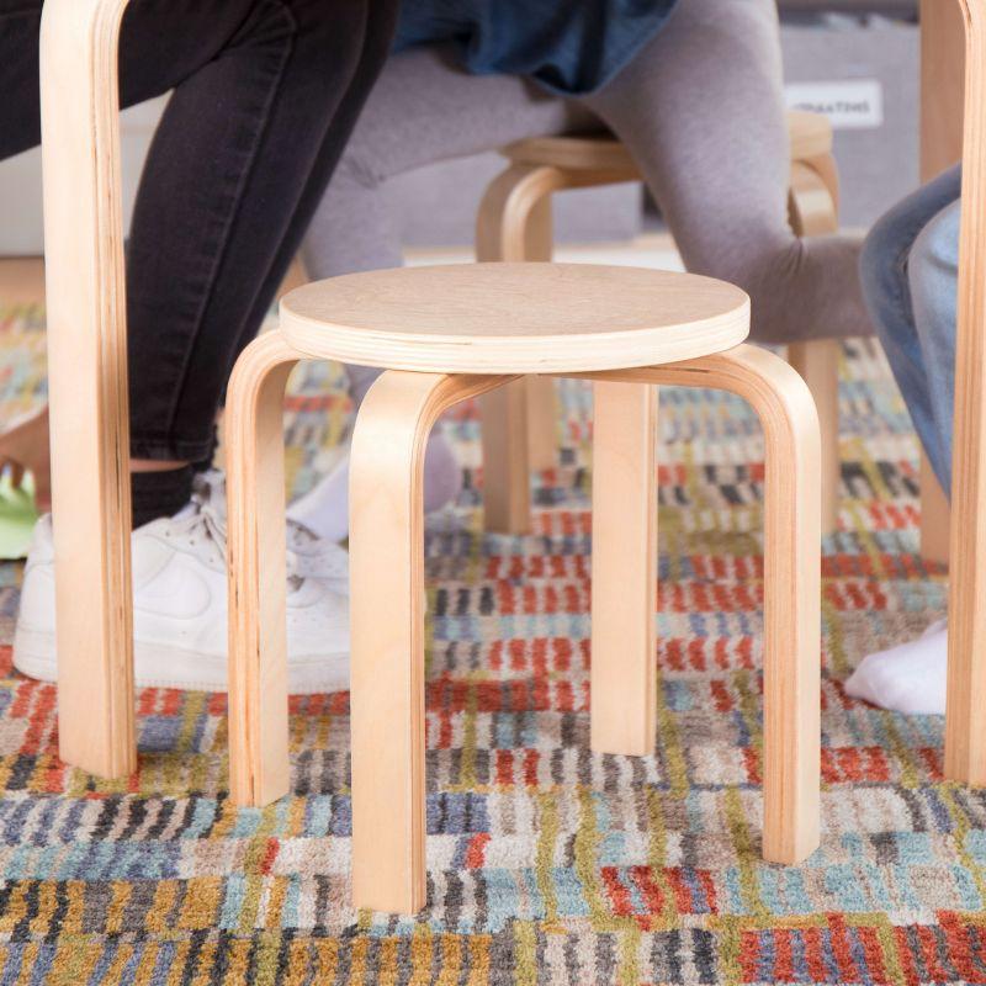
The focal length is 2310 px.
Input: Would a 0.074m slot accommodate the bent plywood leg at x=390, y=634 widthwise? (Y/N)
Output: Y
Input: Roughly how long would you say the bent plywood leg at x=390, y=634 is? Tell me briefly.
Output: The span of the bent plywood leg at x=390, y=634 along its longest direction is 0.30m.
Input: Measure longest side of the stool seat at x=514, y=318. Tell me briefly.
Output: The longest side of the stool seat at x=514, y=318 is approximately 0.26m.
